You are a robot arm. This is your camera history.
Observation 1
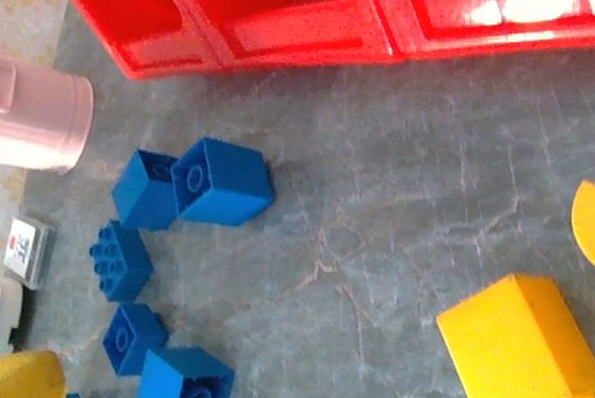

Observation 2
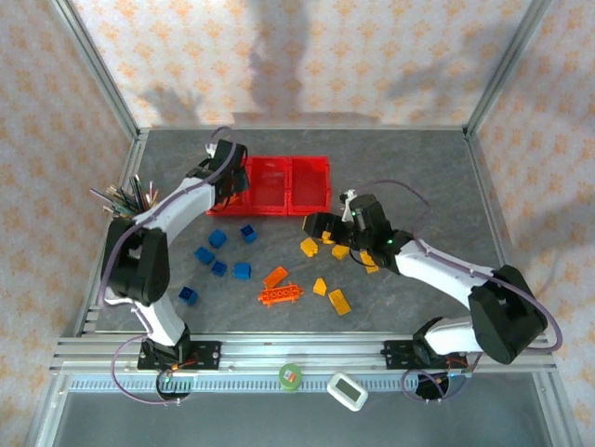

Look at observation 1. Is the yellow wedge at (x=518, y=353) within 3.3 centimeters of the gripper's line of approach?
No.
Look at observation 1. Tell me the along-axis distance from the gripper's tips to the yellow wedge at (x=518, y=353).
5.9 centimeters.
